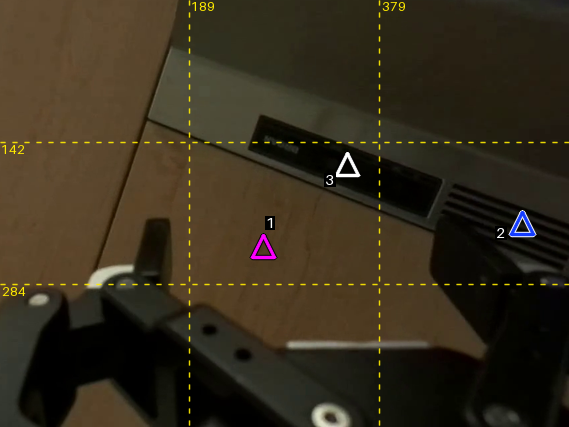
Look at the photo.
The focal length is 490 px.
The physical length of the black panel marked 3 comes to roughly 6 in.
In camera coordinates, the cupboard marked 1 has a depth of 16 in.
